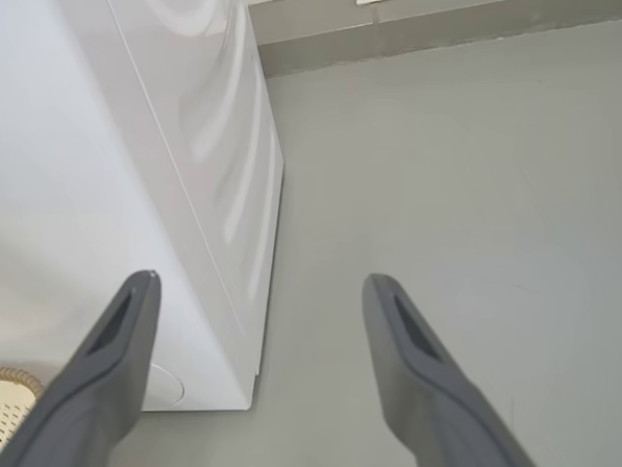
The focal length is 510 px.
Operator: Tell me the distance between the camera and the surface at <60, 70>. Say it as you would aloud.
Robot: Twenty-five centimetres
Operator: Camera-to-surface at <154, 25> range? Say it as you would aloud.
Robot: Thirty-three centimetres
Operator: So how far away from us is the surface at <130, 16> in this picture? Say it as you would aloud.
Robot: Twenty-nine centimetres
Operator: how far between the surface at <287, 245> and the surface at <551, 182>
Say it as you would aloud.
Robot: Thirty-four centimetres
